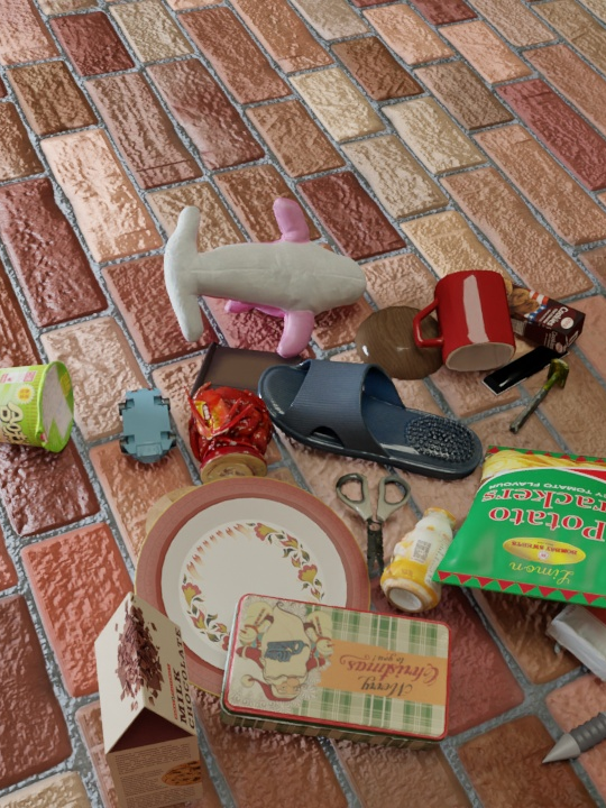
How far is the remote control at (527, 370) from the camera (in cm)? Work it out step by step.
Opposite edges: (487, 387), (554, 350)
True size parallel to the image plane ≈ 9.3 cm
Size in pixels = √((554 - 487)² + (387 - 350)²) = 77 px
Focal length ≈ 1030 px
Depth = focal length × true size / size in pixels = 1030 × 9.3 / 77 = 124.4 cm
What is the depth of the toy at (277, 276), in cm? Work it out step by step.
Opposite edges: (164, 276), (365, 277)
True size parallel to the image plane ≈ 23.9 cm
Size in pixels = √((365 - 164)² + (277 - 276)²) = 201 px
Depth = focal length × true size / size in pixels = 1030 × 23.9 / 201 = 122.5 cm
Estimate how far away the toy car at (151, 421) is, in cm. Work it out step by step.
Opposite edges: (147, 388), (147, 463)
True size parallel to the image plane ≈ 8.2 cm
Size in pixels = 463 - 388 = 75 px
Depth = focal length × true size / size in pixels = 1030 × 8.2 / 75 = 112.6 cm
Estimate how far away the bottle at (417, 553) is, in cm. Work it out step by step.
Opposite edges: (430, 508), (408, 612)
True size parallel to the image plane ≈ 10.7 cm
Size in pixels = √((430 - 408)² + (612 - 508)²) = 106 px
Depth = focal length × true size / size in pixels = 1030 × 10.7 / 106 = 104.0 cm
